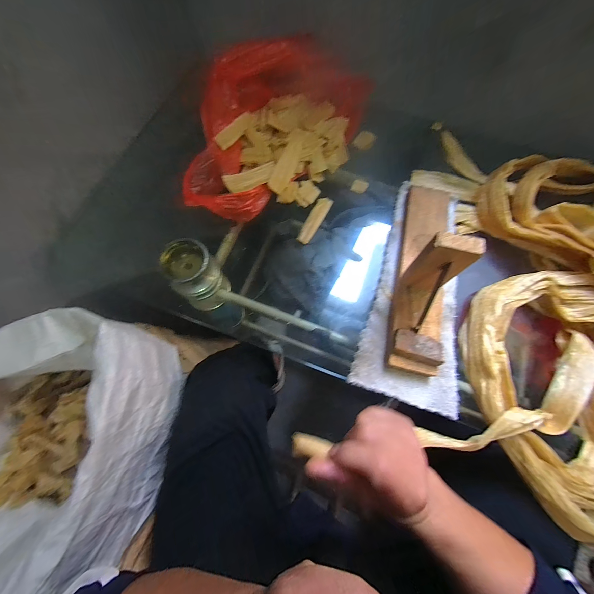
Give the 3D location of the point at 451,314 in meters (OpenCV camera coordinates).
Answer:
(0.211, 0.024, 0.345)

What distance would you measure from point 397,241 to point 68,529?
0.484 m

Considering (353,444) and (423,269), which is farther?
(423,269)

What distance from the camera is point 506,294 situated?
1.075 ft

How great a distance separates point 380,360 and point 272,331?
0.401 metres

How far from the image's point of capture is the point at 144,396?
11.32 inches

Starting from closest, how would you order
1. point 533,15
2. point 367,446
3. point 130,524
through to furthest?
point 367,446 < point 130,524 < point 533,15

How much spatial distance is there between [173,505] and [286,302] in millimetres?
546

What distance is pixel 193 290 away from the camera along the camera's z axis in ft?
1.341

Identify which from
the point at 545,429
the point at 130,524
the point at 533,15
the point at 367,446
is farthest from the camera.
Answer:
the point at 533,15

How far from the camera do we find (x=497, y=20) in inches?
16.79

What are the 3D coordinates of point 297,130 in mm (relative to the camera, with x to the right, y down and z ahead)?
(1, -270, 411)

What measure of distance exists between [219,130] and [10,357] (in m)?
0.413

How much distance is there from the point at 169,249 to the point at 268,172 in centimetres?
18.8

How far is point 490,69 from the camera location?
1.519 ft

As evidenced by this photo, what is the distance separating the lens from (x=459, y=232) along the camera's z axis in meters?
0.388

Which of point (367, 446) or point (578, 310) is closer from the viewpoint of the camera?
point (367, 446)

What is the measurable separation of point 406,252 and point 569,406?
0.254m

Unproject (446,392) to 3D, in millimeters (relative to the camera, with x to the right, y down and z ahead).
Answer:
(185, 118, 312)

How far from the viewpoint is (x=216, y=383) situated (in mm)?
413

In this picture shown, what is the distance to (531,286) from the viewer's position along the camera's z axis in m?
0.333

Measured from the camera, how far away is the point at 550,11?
14.26 inches
